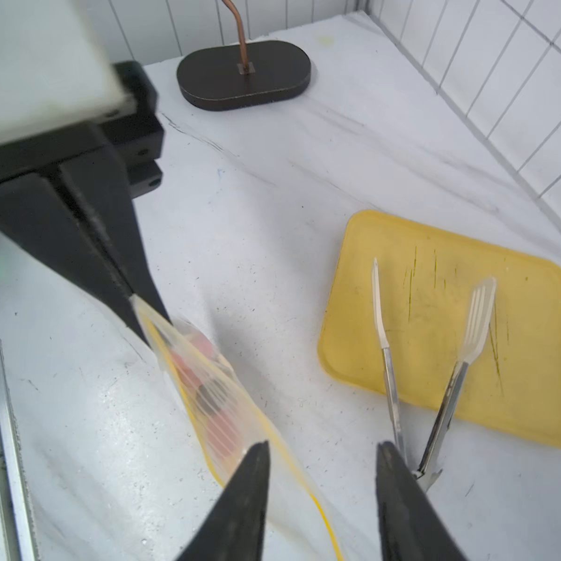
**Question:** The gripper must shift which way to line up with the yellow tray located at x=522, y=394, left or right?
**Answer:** right

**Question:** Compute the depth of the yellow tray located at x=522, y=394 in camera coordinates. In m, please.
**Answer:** 0.364 metres

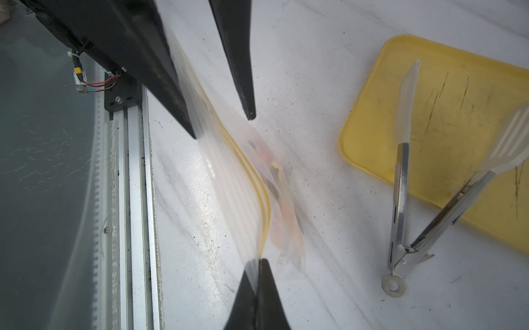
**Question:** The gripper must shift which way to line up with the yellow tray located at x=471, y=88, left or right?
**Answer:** right

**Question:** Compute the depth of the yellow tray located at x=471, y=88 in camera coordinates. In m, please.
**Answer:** 0.265 metres

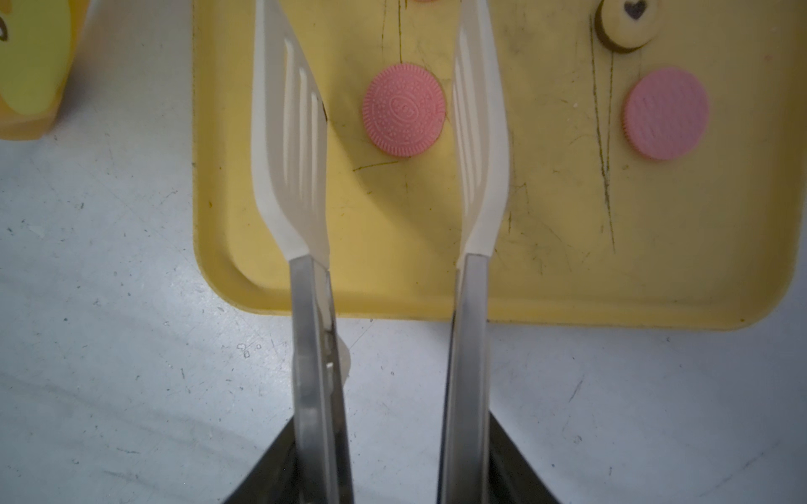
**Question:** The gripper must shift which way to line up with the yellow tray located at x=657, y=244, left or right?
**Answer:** right

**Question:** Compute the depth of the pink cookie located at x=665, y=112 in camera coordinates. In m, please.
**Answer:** 0.149 metres

